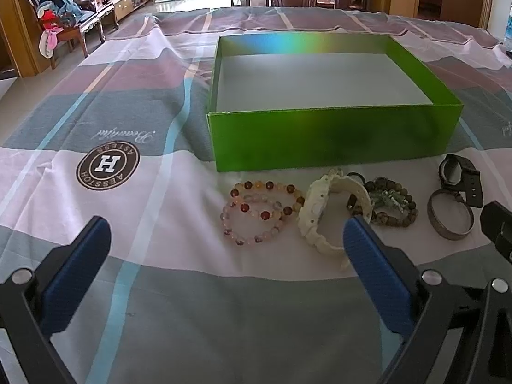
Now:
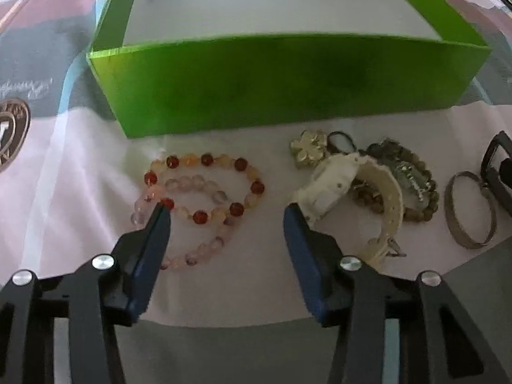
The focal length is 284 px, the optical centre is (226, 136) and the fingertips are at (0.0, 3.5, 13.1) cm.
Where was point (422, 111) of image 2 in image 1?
[416, 157]
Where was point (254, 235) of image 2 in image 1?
[297, 227]
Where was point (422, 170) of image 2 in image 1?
[404, 194]
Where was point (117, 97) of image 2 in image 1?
[218, 145]
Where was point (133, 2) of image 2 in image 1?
[218, 84]
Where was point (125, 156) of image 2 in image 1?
[216, 181]
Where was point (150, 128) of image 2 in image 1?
[234, 165]
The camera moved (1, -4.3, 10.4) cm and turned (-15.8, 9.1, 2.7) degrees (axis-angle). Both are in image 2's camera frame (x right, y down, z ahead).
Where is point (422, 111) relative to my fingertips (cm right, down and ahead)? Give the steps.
In image 1: (416, 157)
Lens distortion: too large to triangulate
Depth by eye: about 19.6 cm
Right of the camera: about 16.5 cm
Down from the camera: about -2.1 cm
From the fingertips = (right, down, depth) - fingertips = (16.5, -2.1, 19.6) - (0.0, 3.5, 13.1) = (16.5, -5.6, 6.5) cm
Would the fingertips close on that exact spot? no
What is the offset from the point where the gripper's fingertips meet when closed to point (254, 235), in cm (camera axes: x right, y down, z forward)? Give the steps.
In image 1: (297, 227)
Lens distortion: small
Corrected for the turn = (297, 227) rotated by (15.8, -9.1, -2.7) degrees = (250, 142)
Parallax in y = 142 - 235 = -93 px
Pixels from centre = 142 - 136 = 6 px
Depth = (focal length * move down - pixels from centre * move ahead) / parallax = (284 * (-4.3) - 6 * 10.4) / (-93) = (-1221.2 - 62.4) / (-93) = -1283.6 / (-93) = 13.8 cm
Right of the camera: about 1.5 cm
Down from the camera: about 5.0 cm
From the fingertips = (right, down, depth) - fingertips = (1.5, 5.0, 13.8) - (0.0, 3.5, 13.1) = (1.5, 1.5, 0.7) cm
Would the fingertips close on that exact spot? maybe
